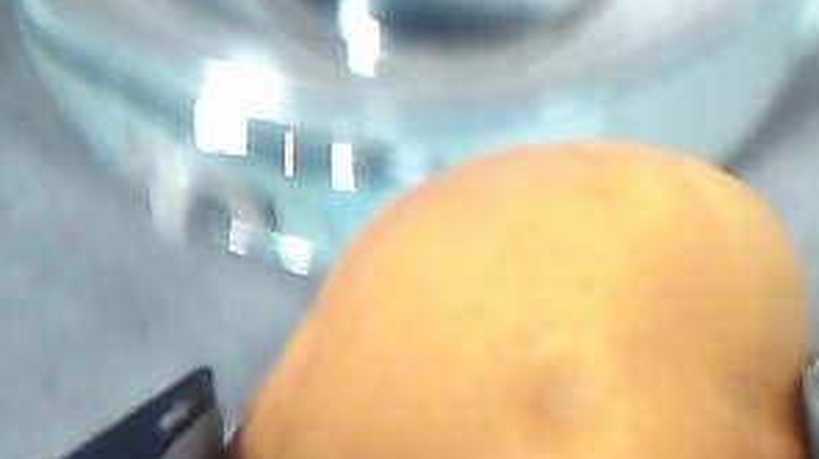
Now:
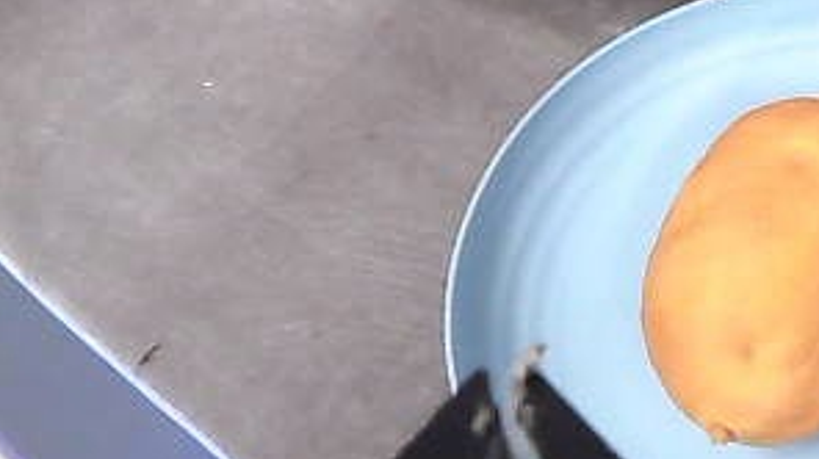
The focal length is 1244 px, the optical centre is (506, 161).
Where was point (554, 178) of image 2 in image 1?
out of view
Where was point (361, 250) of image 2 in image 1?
out of view
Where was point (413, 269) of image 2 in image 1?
out of view
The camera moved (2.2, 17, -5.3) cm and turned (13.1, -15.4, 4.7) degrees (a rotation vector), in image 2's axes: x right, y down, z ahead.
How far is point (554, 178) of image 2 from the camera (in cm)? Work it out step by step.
Same point in image 1: out of view, so can't triangulate
Depth ≈ 38.0 cm
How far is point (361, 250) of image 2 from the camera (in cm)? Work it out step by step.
Same point in image 1: out of view, so can't triangulate
Depth ≈ 40.3 cm
